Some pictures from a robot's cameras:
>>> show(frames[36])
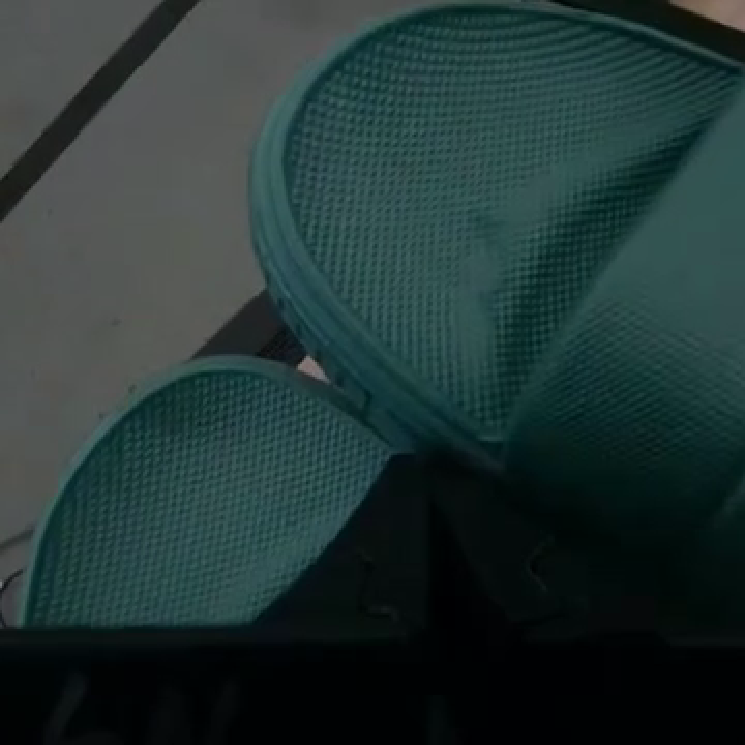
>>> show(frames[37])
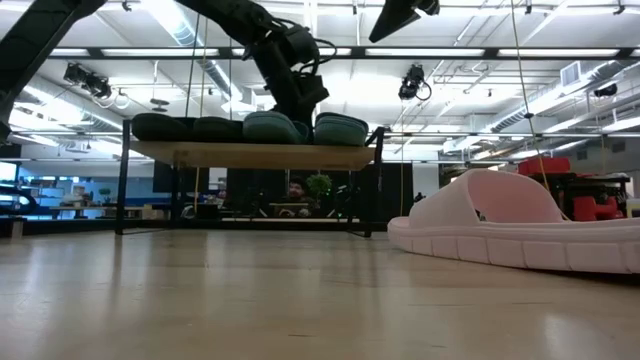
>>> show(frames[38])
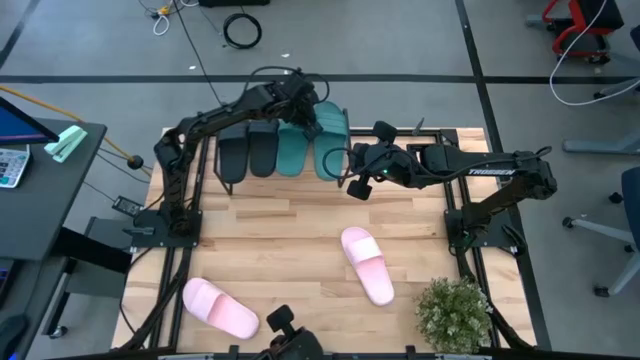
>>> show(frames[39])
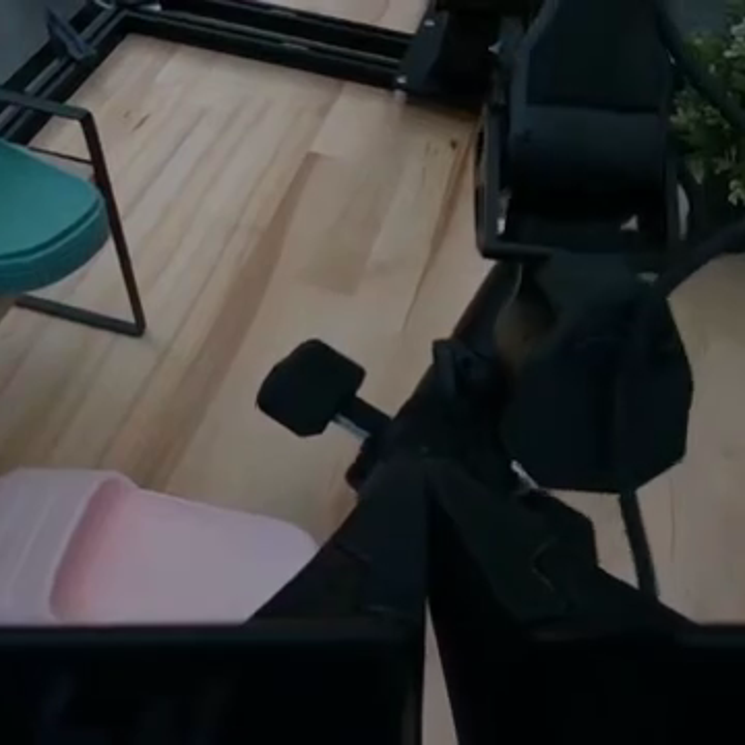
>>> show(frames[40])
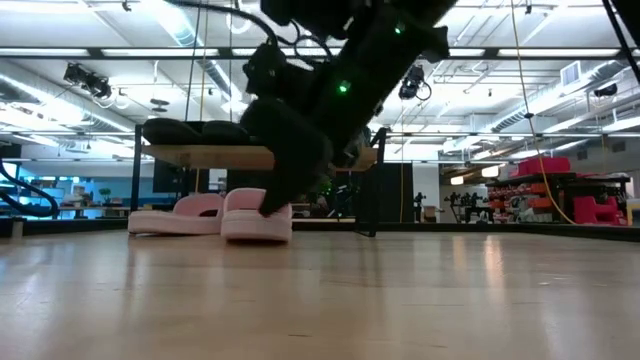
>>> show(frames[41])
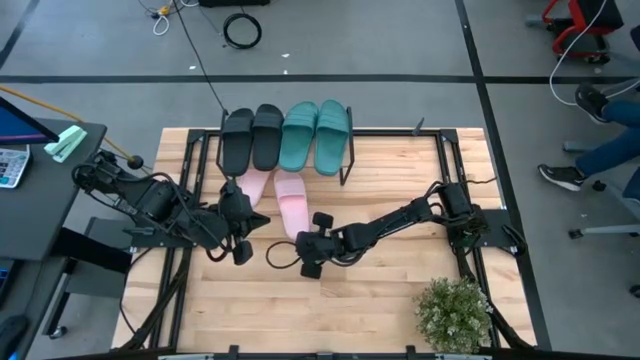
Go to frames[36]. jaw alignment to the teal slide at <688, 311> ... Right 3.8 cm, up 3.1 cm
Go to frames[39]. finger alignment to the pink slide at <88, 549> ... Left 18.2 cm, down 18.7 cm
